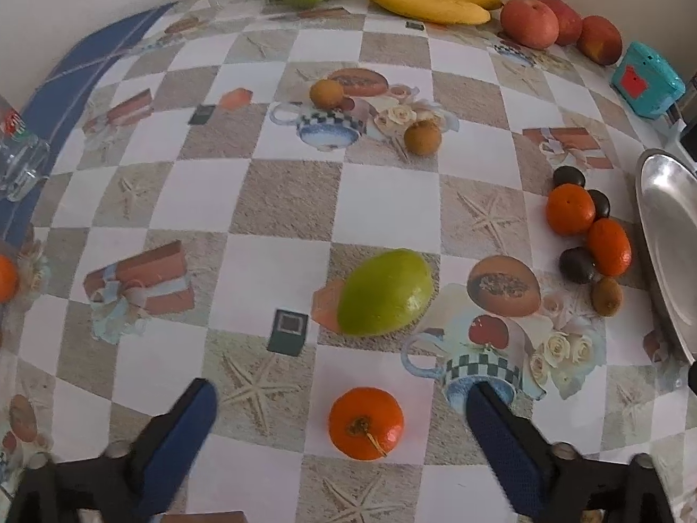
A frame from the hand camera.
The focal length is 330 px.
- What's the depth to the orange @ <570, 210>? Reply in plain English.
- 17.3 centimetres from the camera.
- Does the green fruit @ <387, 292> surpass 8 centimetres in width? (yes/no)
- No
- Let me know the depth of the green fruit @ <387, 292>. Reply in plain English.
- It's about 15.3 centimetres away.
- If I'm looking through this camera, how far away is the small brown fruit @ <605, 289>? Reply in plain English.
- Close to 16.6 centimetres.
